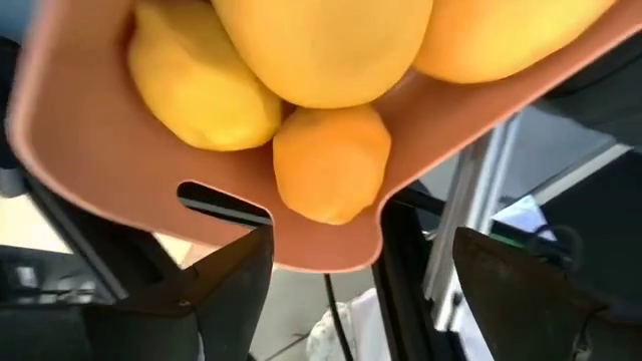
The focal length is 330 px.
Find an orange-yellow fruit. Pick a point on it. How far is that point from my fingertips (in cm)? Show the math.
Where the fingertips would meet: pixel (354, 240), depth ≈ 11.0 cm
Orange-yellow fruit: pixel (331, 143), depth ≈ 12.7 cm
Forward = object depth - fingertip depth = 12.7 - 11.0 = 1.7 cm
Right of the fingertips ≈ -0.7 cm
Down from the fingertips ≈ -3.5 cm
Total distance = sqrt(forward^2 + right^2 + down^2) = sqrt(1.7^2 + (-0.7)^2 + (-3.5)^2) = 4.0 cm
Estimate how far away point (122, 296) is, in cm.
11.6
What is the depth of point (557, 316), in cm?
5.7
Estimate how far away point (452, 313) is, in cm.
18.1
